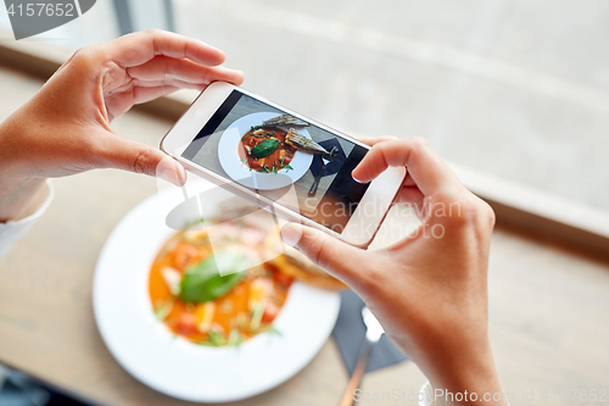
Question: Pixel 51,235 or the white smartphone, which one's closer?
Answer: The white smartphone.

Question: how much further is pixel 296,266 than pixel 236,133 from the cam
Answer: 69 millimeters.

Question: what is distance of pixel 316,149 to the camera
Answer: 370 millimeters.

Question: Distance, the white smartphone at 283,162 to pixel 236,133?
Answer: 32 millimeters.

